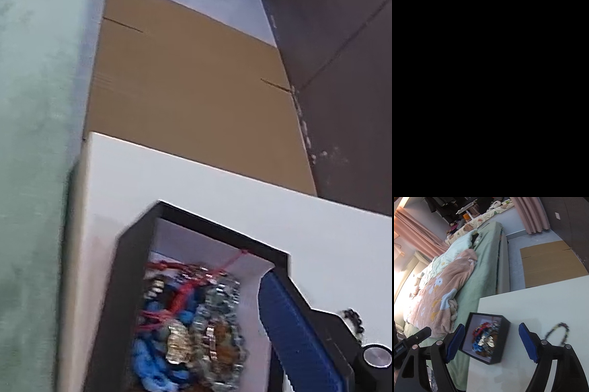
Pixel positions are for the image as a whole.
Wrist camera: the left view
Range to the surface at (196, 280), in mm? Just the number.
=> 265
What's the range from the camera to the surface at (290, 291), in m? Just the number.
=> 0.107
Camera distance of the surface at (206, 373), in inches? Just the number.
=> 9.4
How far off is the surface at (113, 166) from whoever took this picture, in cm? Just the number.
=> 30.8
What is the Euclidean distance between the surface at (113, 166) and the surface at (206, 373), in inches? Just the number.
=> 6.5
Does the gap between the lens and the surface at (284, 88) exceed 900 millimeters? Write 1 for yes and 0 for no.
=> 1
